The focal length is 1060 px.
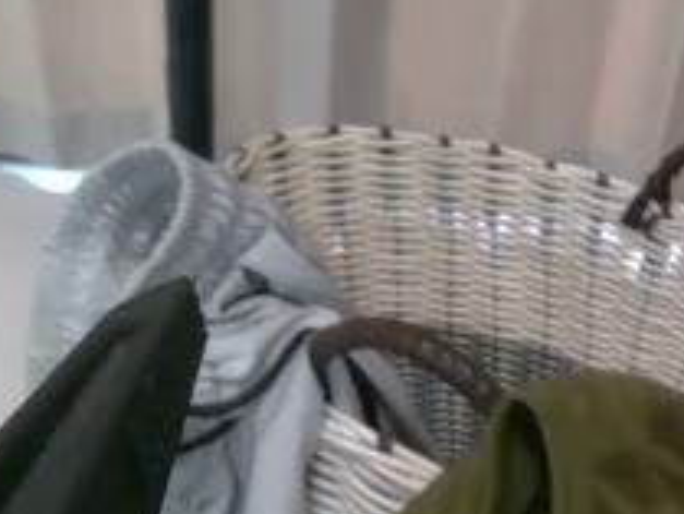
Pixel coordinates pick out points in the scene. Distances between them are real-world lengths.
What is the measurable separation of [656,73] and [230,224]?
38.85 inches

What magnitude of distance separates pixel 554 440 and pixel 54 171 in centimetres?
123.4

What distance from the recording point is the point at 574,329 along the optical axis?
71.5 centimetres

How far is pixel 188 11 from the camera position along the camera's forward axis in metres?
0.602

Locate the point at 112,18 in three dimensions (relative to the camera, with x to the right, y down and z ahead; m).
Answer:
(-0.268, -0.285, 1.361)

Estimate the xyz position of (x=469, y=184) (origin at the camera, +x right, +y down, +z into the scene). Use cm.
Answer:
(8.6, -4.7, 70.0)

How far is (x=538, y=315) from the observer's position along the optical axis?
0.727 meters

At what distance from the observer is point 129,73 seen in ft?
4.590

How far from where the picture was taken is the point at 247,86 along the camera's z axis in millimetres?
1362

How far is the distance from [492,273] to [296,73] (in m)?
0.662

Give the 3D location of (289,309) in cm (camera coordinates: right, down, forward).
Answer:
(-1.9, 2.1, 42.5)

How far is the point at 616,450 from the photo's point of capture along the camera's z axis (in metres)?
0.326

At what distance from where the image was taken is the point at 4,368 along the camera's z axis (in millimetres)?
1159

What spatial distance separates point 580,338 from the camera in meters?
0.716

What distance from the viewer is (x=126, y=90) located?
4.630 feet
